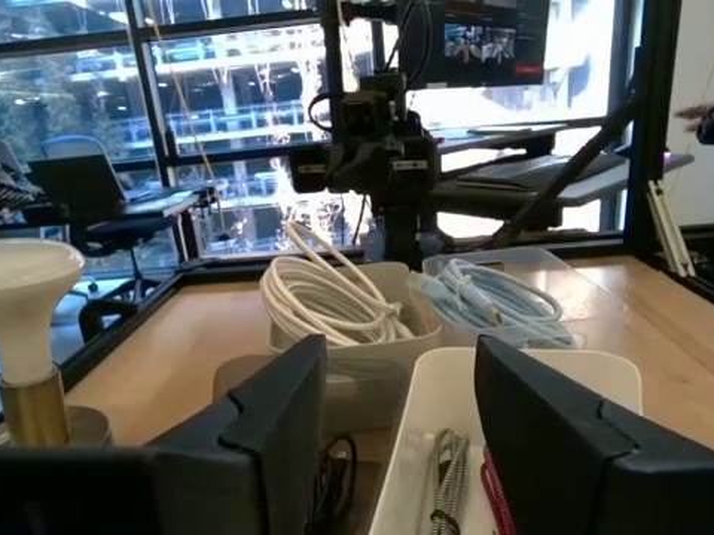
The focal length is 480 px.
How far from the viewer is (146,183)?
3477 mm

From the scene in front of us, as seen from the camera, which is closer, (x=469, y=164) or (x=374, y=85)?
(x=374, y=85)

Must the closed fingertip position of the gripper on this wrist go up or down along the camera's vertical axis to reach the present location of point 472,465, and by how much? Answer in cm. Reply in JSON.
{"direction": "down", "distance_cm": 11.1}

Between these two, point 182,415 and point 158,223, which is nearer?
point 182,415

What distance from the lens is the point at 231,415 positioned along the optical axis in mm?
67

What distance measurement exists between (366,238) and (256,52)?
288.2 centimetres

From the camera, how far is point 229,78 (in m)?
3.310

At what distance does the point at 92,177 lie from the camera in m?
2.017

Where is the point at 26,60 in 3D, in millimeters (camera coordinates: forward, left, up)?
(3217, 2237, 1402)

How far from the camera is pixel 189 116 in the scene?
3.388 meters

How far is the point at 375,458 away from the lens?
0.352 meters

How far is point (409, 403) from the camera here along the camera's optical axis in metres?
0.293

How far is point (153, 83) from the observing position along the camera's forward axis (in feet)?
10.747

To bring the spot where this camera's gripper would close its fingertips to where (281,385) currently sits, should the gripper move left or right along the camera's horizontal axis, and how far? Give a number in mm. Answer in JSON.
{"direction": "left", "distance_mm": 22}

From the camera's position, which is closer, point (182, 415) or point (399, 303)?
point (182, 415)

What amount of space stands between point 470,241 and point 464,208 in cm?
21.3

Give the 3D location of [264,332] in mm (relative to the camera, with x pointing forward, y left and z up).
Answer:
(588, 114, -79)

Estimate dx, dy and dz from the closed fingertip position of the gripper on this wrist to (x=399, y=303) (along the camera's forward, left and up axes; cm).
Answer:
(39.4, -3.5, -1.8)

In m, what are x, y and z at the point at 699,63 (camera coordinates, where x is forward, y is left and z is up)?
(2.841, -2.026, 1.209)

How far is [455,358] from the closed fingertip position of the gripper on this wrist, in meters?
0.229

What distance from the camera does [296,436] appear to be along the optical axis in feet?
0.248

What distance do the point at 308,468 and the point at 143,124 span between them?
3749 millimetres

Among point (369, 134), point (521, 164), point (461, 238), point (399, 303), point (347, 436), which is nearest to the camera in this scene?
point (347, 436)

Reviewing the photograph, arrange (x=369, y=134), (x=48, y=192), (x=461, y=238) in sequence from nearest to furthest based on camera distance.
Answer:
(x=369, y=134), (x=461, y=238), (x=48, y=192)

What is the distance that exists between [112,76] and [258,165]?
1.133 metres

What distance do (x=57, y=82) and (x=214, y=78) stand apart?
3.528ft

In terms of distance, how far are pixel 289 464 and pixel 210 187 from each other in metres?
2.366
